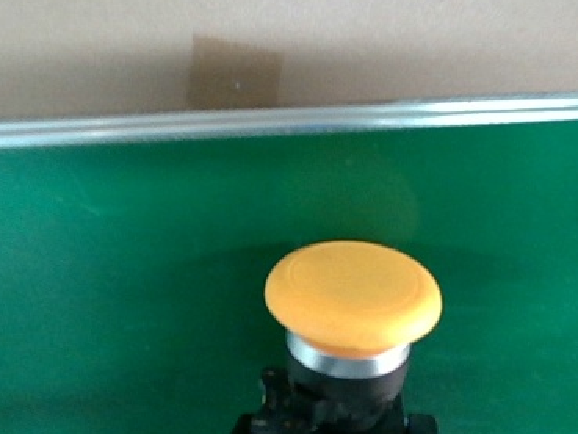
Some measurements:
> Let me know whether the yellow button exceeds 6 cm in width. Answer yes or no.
No
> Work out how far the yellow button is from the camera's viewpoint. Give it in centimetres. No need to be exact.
Roughly 13 cm
